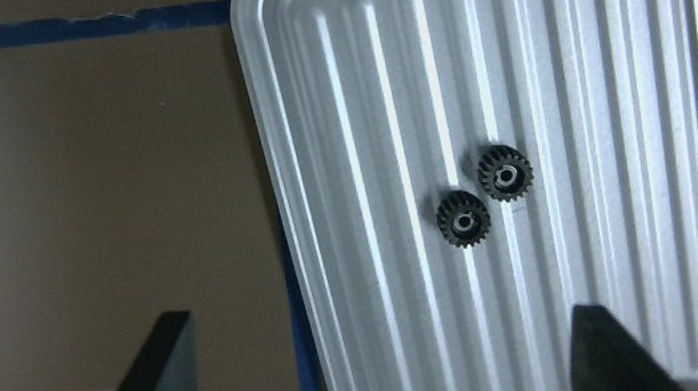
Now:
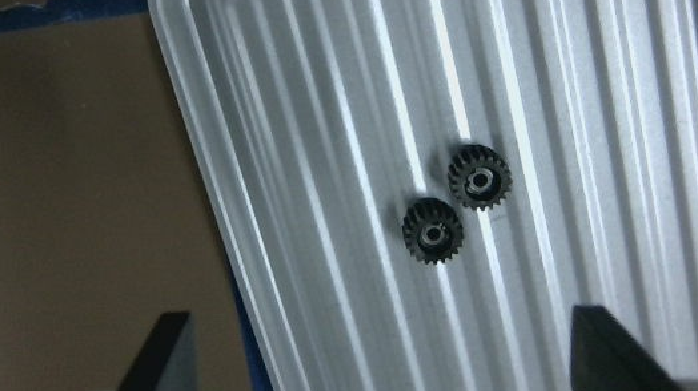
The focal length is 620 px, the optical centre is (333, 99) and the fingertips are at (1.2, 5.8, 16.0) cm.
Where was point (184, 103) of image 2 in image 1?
[255, 103]
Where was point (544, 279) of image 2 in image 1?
[556, 264]
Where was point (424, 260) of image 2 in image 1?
[456, 243]
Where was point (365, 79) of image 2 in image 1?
[410, 87]
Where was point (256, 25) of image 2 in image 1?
[319, 38]
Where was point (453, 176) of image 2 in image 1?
[484, 171]
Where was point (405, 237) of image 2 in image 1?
[440, 223]
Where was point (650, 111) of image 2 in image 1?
[650, 120]
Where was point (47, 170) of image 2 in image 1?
[127, 161]
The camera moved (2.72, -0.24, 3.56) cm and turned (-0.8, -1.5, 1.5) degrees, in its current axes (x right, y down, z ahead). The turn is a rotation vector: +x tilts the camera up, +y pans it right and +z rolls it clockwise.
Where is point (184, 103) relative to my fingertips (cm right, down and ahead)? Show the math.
Match in image 1: (255, 103)
Lens distortion: small
Without the rotation = (255, 103) rotated by (0.8, 1.5, -1.5) degrees = (271, 96)
Disparity in x = 271 − 184 = 87 px
Pixels from centre = 271 − 333 = -62 px
Depth = (focal length × move right − pixels from centre × move ahead) ÷ disparity = (620 × 2.72 − (-62) × 3.56) ÷ 87 = (1686.4 − (-220.72)) ÷ 87 = 1907.12 ÷ 87 = 21.9 cm
Right of the camera = (x − centre x) × depth ÷ focal length = (184 − 333) × 21.9 ÷ 620 = -5.3 cm
Down from the camera = (y − centre y) × depth ÷ focal length = (103 − 99) × 21.9 ÷ 620 = 0.1 cm
From the fingertips = (right, down, depth) − fingertips = (-5.3, 0.1, 21.9) − (1.2, 5.8, 16.0) = (-6.5, -5.7, 5.9) cm
Would closing now pinch that exact spot? no
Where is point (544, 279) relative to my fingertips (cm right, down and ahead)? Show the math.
Match in image 1: (556, 264)
Lens distortion: small
Without the rotation = (556, 264) rotated by (0.8, 1.5, -1.5) degrees = (578, 250)
Disparity in x = 578 − 544 = 34 px
Pixels from centre = 578 − 333 = 245 px
Depth = (focal length × move right − pixels from centre × move ahead) ÷ disparity = (620 × 2.72 − 245 × 3.56) ÷ 34 = (1686.4 − 872.2) ÷ 34 = 814.2 ÷ 34 = 23.9 cm
Right of the camera = (x − centre x) × depth ÷ focal length = (544 − 333) × 23.9 ÷ 620 = 8.1 cm
Down from the camera = (y − centre y) × depth ÷ focal length = (279 − 99) × 23.9 ÷ 620 = 6.9 cm
From the fingertips = (right, down, depth) − fingertips = (8.1, 6.9, 23.9) − (1.2, 5.8, 16.0) = (6.9, 1.1, 7.9) cm
Would closing now pinch that exact spot? no
